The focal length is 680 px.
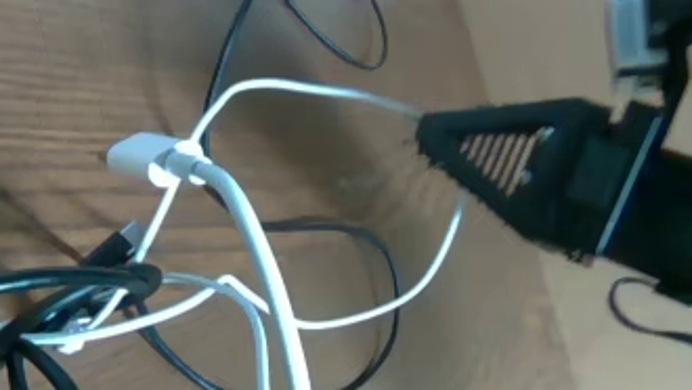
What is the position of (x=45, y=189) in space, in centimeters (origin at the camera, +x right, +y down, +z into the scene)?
(-13.6, -0.2, 30.1)

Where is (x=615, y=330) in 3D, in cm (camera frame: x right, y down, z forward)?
(38.0, 19.2, 97.2)

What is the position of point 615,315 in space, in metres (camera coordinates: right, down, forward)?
(0.378, 0.171, 0.971)

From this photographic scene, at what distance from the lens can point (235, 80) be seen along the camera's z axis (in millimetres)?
462

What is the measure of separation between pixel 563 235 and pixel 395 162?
0.38m

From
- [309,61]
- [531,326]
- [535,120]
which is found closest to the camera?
[535,120]

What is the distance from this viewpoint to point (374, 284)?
1.803ft

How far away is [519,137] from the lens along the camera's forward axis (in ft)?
1.08

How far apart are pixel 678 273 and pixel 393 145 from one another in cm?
39.9

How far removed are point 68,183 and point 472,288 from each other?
522 millimetres

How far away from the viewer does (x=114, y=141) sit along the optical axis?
347mm

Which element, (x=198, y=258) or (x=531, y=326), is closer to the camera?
(x=198, y=258)

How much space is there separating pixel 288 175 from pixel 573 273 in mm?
640

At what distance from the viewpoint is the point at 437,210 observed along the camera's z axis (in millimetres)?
720

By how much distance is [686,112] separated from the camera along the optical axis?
906 millimetres

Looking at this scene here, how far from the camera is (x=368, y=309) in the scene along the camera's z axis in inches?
20.88

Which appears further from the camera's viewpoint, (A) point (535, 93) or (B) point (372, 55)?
(A) point (535, 93)

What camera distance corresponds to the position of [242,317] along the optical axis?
0.39 m

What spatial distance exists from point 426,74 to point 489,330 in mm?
304

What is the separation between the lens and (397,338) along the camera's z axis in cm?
55.8

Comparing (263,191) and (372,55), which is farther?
(372,55)

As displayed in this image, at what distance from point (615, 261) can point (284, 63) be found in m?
0.31

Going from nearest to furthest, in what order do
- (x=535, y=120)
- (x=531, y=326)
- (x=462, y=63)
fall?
(x=535, y=120) < (x=531, y=326) < (x=462, y=63)
